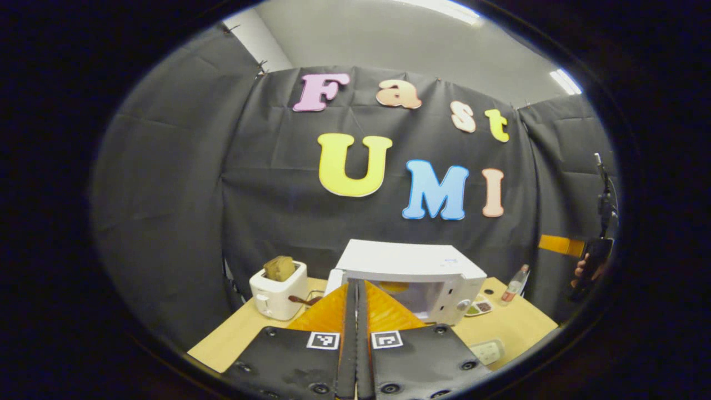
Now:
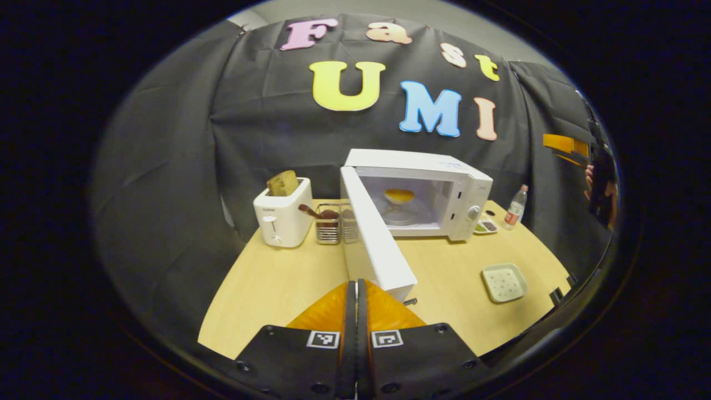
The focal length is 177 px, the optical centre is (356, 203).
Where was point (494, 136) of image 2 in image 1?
[501, 212]
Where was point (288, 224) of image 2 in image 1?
[280, 304]
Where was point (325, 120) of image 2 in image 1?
[329, 201]
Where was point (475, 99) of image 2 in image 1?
[483, 171]
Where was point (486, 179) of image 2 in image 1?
[479, 276]
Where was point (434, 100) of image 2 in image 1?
[440, 180]
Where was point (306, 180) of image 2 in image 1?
[303, 266]
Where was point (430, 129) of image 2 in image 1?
[433, 214]
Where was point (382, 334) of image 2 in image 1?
on the gripper
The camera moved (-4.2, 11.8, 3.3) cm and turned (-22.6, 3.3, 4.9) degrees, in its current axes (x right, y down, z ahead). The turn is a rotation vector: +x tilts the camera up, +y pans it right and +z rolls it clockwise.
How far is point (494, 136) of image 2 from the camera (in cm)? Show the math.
Match in image 1: (501, 212)
Lens distortion: too large to triangulate
Depth ≈ 77.2 cm
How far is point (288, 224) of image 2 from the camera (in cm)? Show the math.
Match in image 1: (280, 304)
Lens distortion: too large to triangulate
Depth ≈ 46.9 cm
